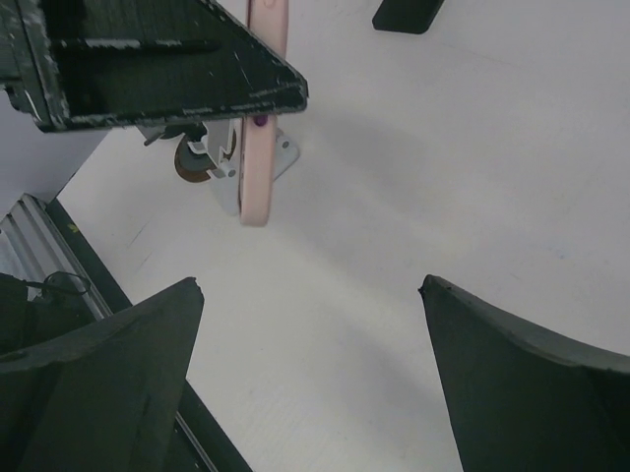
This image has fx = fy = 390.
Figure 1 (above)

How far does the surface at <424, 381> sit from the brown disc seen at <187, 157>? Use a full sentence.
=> The real-world distance between the brown disc seen at <187, 157> and the surface at <424, 381> is approximately 38.5 cm.
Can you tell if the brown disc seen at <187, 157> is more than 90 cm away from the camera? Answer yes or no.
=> no
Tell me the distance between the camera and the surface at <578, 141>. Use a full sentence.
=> The surface at <578, 141> has a depth from the camera of 31.9 cm.
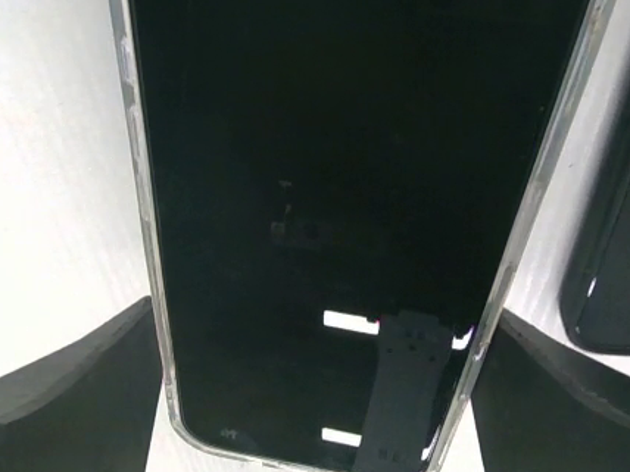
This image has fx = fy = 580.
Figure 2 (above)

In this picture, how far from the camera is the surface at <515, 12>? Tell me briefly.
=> The surface at <515, 12> is at a depth of 8.2 cm.
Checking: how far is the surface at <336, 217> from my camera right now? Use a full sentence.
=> The surface at <336, 217> lies at roughly 10.7 cm from the camera.
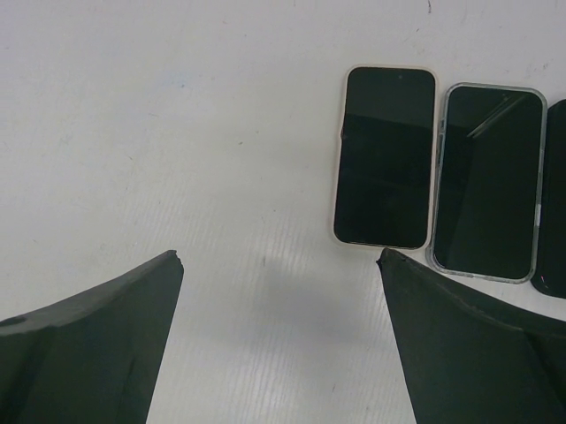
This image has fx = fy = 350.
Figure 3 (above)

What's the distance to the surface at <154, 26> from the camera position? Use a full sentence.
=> The z-distance from the camera to the surface at <154, 26> is 31.8 cm.
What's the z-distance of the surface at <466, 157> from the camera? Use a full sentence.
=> The camera sees the surface at <466, 157> at a depth of 26.4 cm.
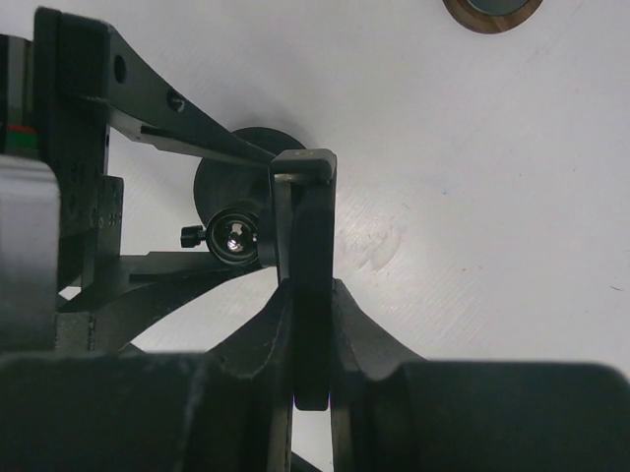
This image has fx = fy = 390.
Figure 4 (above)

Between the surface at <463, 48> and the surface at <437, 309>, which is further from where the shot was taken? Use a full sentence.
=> Between the surface at <437, 309> and the surface at <463, 48>, the one lying at greater depth is the surface at <437, 309>.
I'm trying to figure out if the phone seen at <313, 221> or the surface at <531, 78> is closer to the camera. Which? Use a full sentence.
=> Between the phone seen at <313, 221> and the surface at <531, 78>, the one more in the foreground is the phone seen at <313, 221>.
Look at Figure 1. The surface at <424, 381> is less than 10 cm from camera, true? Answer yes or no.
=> no
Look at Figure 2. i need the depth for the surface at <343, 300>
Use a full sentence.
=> The camera sees the surface at <343, 300> at a depth of 11.8 cm.
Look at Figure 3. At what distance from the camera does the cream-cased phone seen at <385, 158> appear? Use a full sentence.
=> The depth of the cream-cased phone seen at <385, 158> is 27.0 cm.
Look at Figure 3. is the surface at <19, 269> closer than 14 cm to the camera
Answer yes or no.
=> no
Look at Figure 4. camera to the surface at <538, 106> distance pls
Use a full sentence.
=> Seen from the camera, the surface at <538, 106> lies at a depth of 34.0 cm.
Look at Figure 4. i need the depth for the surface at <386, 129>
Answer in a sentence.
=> The camera's distance to the surface at <386, 129> comes out to 33.6 cm.
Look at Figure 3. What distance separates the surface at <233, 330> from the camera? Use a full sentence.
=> Looking through the camera, the surface at <233, 330> is about 26.9 cm away.
